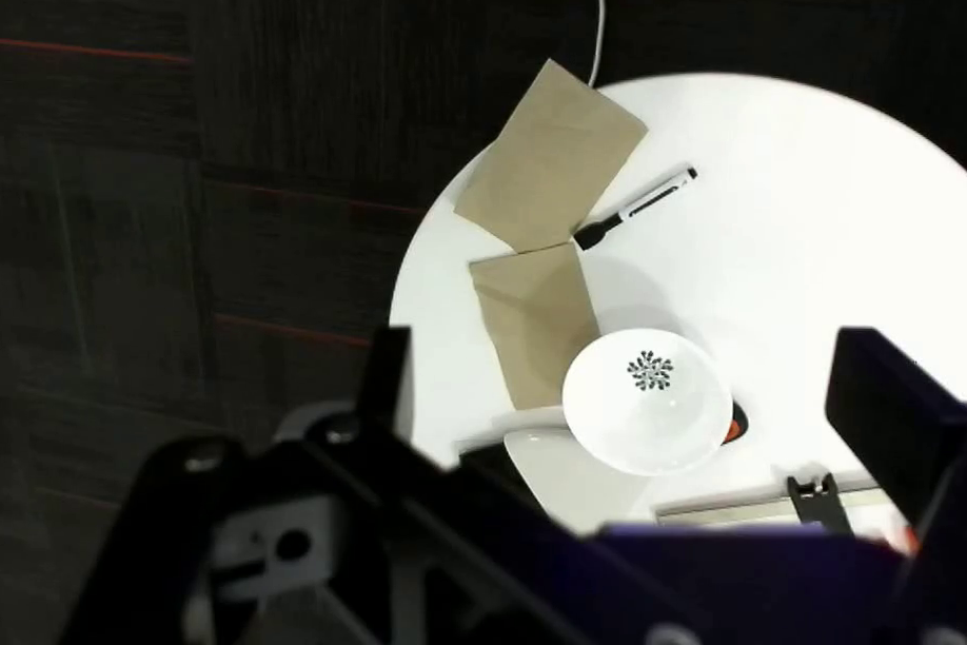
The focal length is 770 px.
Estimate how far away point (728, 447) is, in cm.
75.2
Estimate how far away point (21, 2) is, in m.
1.500
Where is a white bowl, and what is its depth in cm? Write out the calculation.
Location: (648, 406)
Edge pixels: (563, 402), (731, 402)
Size in the image = 731 - 563 = 168 px
Physical size ≈ 14.5 cm
Depth = focal length * physical size / size in the image = 770 * 14.5 / 168 = 66.5 cm
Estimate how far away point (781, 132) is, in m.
0.635
